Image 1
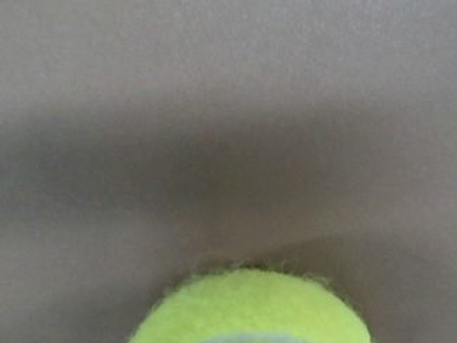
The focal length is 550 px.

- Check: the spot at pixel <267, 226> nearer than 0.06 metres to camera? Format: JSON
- {"result": false}
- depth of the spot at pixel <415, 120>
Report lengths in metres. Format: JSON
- {"result_m": 0.135}
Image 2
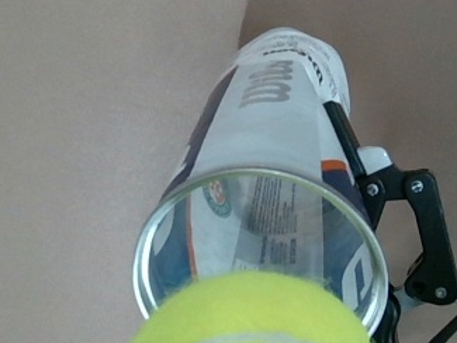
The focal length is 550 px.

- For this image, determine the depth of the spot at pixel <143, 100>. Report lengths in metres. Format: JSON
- {"result_m": 0.363}
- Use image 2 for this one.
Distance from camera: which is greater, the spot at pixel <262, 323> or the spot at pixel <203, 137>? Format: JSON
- {"result": "spot at pixel <203, 137>"}
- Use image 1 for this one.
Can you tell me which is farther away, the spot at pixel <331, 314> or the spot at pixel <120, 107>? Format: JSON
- {"result": "spot at pixel <120, 107>"}
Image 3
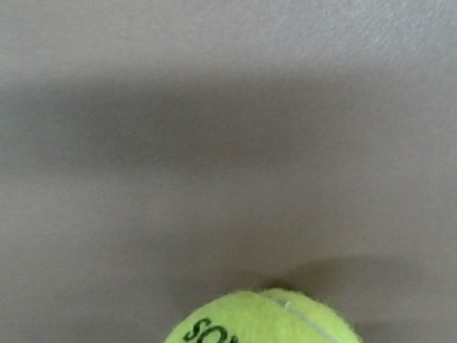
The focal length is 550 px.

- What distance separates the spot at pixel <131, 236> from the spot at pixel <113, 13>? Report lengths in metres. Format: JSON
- {"result_m": 0.068}
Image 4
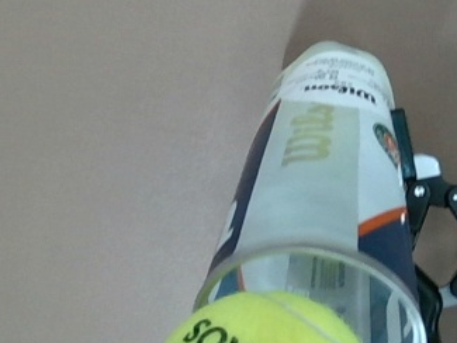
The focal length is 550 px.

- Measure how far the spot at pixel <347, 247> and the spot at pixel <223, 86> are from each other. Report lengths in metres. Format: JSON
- {"result_m": 0.208}
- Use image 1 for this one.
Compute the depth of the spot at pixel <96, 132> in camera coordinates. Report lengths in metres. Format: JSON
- {"result_m": 0.144}
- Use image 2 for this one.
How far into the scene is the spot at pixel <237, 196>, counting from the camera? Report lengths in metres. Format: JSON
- {"result_m": 0.155}
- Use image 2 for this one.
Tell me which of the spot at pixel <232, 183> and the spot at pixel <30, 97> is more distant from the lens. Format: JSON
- {"result": "spot at pixel <30, 97>"}
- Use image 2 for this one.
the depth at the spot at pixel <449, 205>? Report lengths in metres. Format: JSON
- {"result_m": 0.387}
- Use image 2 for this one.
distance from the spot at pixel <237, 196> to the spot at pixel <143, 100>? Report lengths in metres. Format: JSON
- {"result_m": 0.222}
